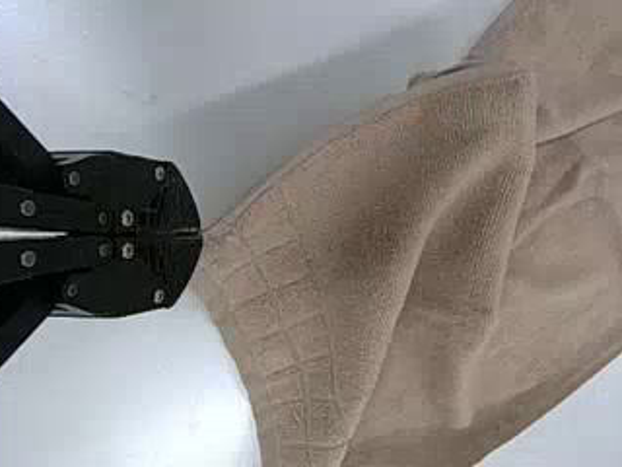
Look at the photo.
**From the camera, how far is point (201, 197)?**
0.259 m.

**distance camera the towel at (362, 224)**
0.246 m.

**What's the distance to point (195, 111) from the camera position?**
0.245 m.

**Camera-to-point (578, 434) range?**
0.384 m.

**what is distance between the towel at (362, 224) and point (615, 448)**
0.386 m.

**I'm wondering how far point (613, 429) is from point (195, 111).**
0.471 m.

